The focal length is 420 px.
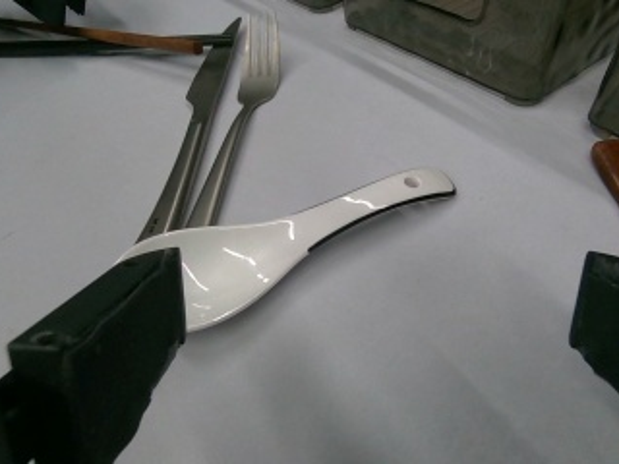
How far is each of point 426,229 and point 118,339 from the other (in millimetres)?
124

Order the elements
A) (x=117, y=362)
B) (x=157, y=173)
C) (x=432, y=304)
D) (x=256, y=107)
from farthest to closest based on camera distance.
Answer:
(x=256, y=107) > (x=157, y=173) > (x=432, y=304) > (x=117, y=362)

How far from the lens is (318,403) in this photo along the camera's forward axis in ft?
0.42

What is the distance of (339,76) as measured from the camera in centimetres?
24.3

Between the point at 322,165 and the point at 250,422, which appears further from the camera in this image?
the point at 322,165

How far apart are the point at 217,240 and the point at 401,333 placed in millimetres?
73

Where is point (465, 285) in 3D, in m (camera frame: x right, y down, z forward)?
(0.054, 0.019, 0.144)

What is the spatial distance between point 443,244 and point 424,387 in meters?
0.06

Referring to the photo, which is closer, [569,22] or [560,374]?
[560,374]

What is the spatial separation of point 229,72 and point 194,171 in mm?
93

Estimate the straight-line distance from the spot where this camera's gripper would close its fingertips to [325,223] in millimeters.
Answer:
46

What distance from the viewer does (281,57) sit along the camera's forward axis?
270 mm

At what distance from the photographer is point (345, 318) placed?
0.14m

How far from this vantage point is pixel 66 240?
0.19m

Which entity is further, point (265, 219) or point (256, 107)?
point (256, 107)

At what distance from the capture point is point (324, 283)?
6.09 inches

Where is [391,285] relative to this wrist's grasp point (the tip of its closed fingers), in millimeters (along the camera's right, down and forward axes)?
(14, 12, 37)

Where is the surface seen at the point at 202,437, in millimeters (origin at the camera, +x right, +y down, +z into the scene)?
(-32, 61, 127)

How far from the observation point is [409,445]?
0.378 feet

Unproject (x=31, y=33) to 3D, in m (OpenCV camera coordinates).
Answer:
(-0.225, -0.162, 0.354)

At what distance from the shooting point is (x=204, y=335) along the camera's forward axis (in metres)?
0.15

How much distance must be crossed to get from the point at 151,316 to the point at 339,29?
26.2 cm

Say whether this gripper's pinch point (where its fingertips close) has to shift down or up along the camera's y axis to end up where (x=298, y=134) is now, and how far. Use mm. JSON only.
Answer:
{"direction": "up", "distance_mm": 56}

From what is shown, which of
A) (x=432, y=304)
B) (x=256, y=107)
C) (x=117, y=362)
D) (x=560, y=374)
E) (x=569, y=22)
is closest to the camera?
(x=117, y=362)

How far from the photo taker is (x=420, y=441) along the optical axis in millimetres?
115

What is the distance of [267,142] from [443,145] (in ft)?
0.28

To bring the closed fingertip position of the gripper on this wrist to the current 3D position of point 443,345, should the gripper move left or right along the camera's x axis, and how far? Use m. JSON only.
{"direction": "right", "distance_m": 0.027}
